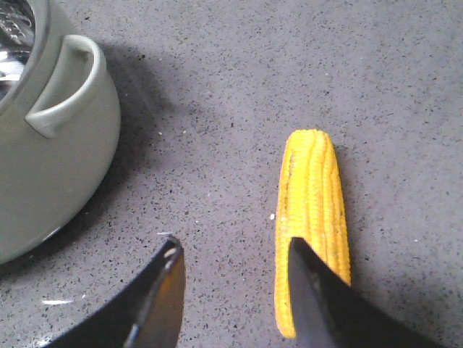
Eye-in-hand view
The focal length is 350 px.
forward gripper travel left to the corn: 12 cm
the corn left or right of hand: right
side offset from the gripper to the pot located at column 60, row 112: 11 cm left
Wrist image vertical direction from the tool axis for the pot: up
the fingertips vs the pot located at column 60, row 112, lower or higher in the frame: lower
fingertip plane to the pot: 12 cm
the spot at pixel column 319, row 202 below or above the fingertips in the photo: above
